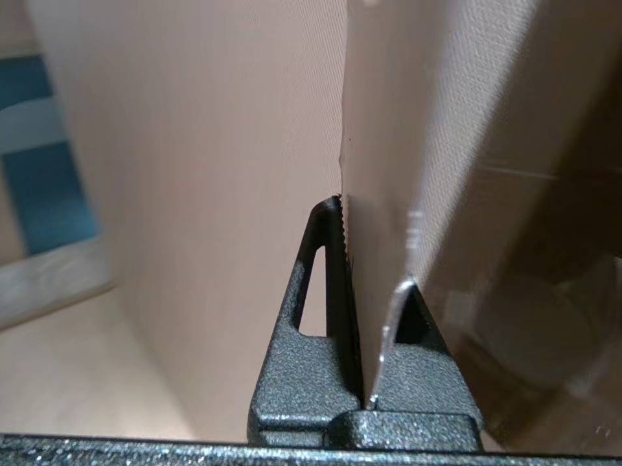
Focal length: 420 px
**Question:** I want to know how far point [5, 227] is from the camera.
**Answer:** 52.9 inches

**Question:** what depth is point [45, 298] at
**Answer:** 45.1 inches

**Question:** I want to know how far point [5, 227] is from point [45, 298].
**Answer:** 15.2 inches

